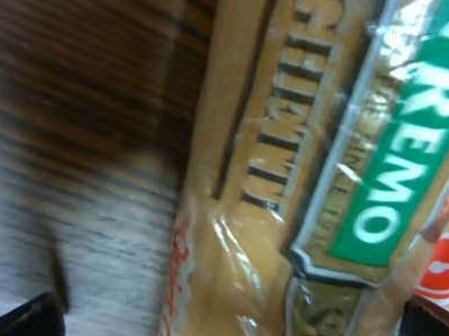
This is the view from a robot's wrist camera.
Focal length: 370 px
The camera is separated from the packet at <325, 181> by 2.7 inches.
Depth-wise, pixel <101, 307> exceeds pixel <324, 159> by 1.3 inches.
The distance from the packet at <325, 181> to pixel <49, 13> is 2.5 inches.
